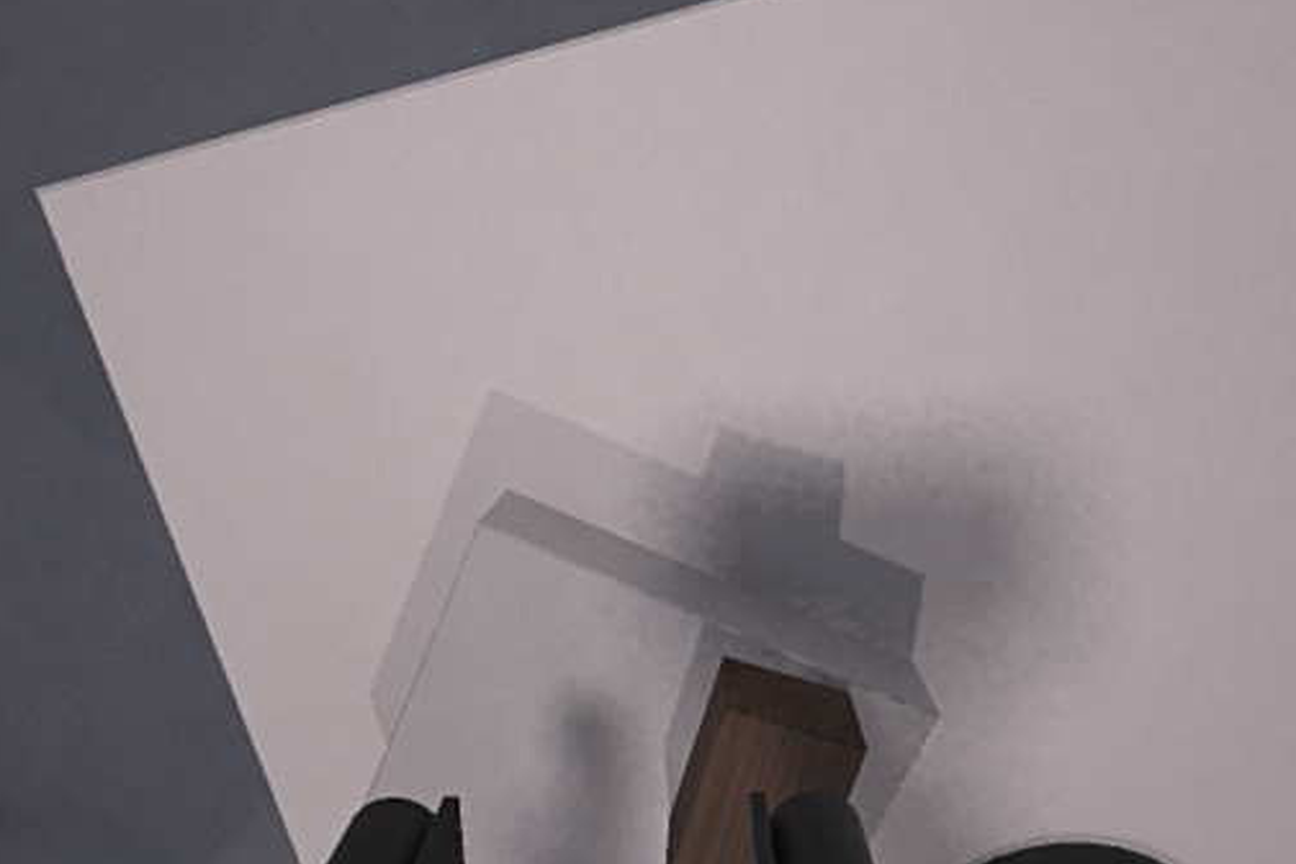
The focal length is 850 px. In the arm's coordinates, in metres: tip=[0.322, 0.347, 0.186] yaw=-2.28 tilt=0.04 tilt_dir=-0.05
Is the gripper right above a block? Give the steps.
Block: pixel (754, 752)
Spot straight below the gripper: (665, 524)
Offset right in the image ≈ 0.020 m
Offset up in the image ≈ -0.031 m
Image right, in the arm's axes = (cos(yaw), sin(yaw)) = (cos(-2.28), sin(-2.28)) = (-0.651, -0.759)
Image up, in the arm's axes = (-sin(yaw), cos(yaw)) = (0.759, -0.651)
Move = offset right × image right + offset up × image up = 0.020 × (-0.651, -0.759) + (-0.031) × (0.759, -0.651) = (-0.037, 0.005) m
Goal = tip + move = (0.322, 0.347) + (-0.037, 0.005) = (0.285, 0.352) m
Distance to move = √((-0.037)² + 0.005²) = 0.037 m
Lined up (within 0.02 m)? 0.037 ≥ 0.02, so no
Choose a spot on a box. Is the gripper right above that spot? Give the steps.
Box: pixel (610, 721)
Spot straight below the gripper: (665, 524)
Offset right in the image ≈ -0.012 m
Offset up in the image ≈ -0.038 m
Image right, in the arm's axes = (cos(yaw), sin(yaw)) = (cos(-2.28), sin(-2.28)) = (-0.651, -0.759)
Image up, in the arm's axes = (-sin(yaw), cos(yaw)) = (0.759, -0.651)
Move = offset right × image right + offset up × image up = -0.012 × (-0.651, -0.759) + (-0.038) × (0.759, -0.651) = (-0.021, 0.034) m
Goal = tip + move = (0.322, 0.347) + (-0.021, 0.034) = (0.301, 0.381) m
Distance to move = √((-0.021)² + 0.034²) = 0.040 m
Lined up (within 0.02 m)? 0.040 ≥ 0.02, so no
